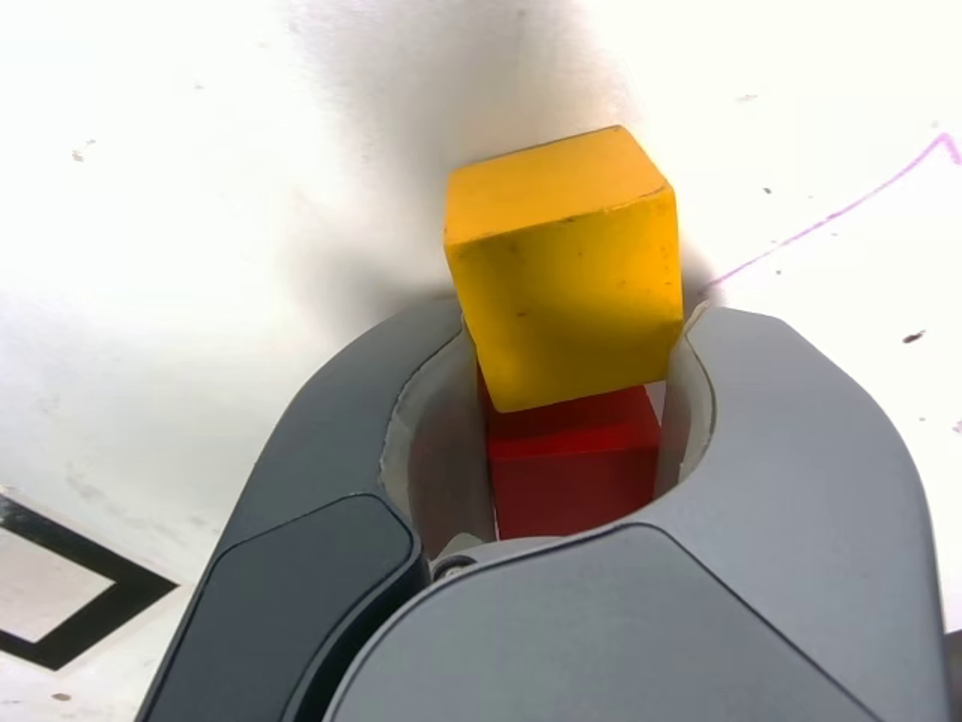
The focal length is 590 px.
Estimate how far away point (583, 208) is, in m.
0.095
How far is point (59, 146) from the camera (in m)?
0.132
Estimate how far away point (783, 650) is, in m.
0.051
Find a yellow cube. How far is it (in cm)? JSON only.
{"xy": [562, 226], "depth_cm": 9.4}
